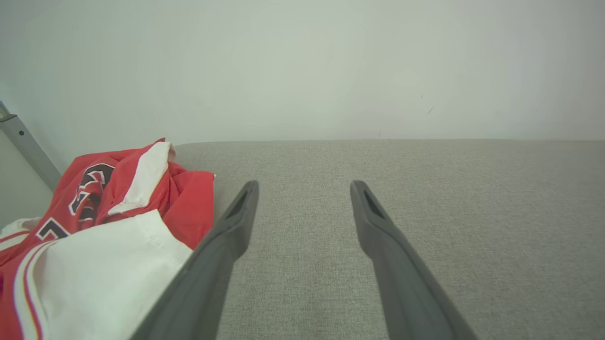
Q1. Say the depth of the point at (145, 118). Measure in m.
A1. 0.589 meters

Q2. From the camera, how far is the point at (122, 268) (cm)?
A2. 15.9 centimeters

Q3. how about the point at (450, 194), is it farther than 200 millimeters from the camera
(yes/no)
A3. Yes

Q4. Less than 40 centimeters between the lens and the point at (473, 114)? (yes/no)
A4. No

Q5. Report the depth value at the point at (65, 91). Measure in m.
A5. 0.545 meters

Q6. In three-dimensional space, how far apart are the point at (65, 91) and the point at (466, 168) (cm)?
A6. 88.1 centimeters

